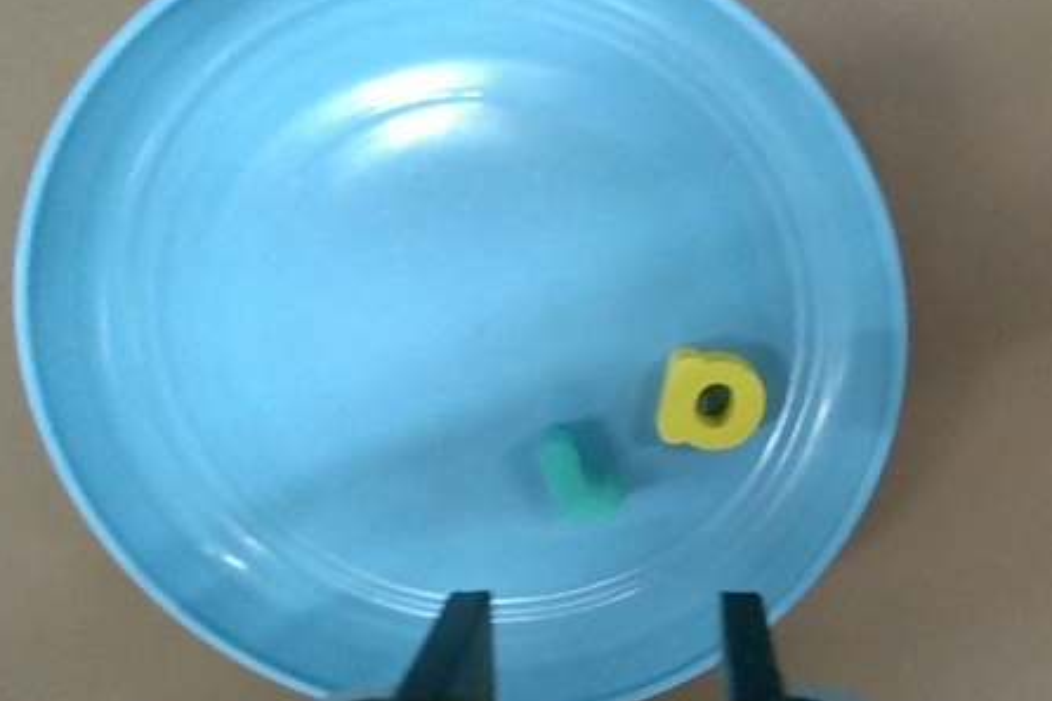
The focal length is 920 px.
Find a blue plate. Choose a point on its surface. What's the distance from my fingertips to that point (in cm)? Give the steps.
Where the fingertips would meet: pixel (603, 641), depth ≈ 16.4 cm
Blue plate: pixel (395, 201), depth ≈ 21.3 cm
Ahead = object depth - fingertip depth = 21.3 - 16.4 = 4.9 cm
Right of the fingertips ≈ -5.2 cm
Down from the fingertips ≈ -8.4 cm
Total distance = √(ahead² + right² + down²) = √(4.9² + (-5.2)² + (-8.4)²) = 11.0 cm
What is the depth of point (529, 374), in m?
0.23
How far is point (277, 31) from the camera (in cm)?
19.6
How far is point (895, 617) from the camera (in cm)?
26.1
